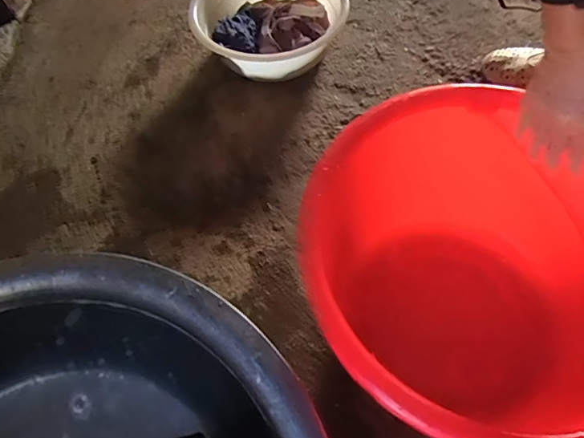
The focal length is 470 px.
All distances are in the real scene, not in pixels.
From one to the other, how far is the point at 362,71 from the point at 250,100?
0.22m

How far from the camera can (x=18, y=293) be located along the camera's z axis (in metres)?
0.56

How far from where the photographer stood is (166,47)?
0.94 metres

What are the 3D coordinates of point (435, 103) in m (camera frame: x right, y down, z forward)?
(0.151, -0.122, 0.466)

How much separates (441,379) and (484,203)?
23.9cm

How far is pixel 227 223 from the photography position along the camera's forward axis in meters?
0.75

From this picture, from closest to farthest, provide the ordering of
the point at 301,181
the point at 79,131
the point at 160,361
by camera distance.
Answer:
the point at 160,361 → the point at 301,181 → the point at 79,131

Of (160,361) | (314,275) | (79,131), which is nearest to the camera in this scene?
(314,275)

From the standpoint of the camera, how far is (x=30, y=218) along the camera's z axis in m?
0.78

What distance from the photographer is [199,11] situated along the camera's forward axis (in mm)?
821

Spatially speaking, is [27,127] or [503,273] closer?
[503,273]

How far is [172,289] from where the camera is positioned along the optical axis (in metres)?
0.52

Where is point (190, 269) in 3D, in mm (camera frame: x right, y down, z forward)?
(-148, 71, 718)

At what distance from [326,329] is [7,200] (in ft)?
2.13

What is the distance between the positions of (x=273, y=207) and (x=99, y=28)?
582 mm

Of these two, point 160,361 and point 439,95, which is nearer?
point 439,95

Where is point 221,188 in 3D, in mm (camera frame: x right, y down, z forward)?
(-115, -53, 778)

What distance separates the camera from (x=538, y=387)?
55.0 cm

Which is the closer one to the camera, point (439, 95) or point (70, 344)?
point (439, 95)

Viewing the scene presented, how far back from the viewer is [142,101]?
0.88 metres

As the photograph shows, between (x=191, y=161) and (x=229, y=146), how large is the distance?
0.07 meters

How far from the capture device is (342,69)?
2.857 feet

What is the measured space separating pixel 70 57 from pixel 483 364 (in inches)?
36.61
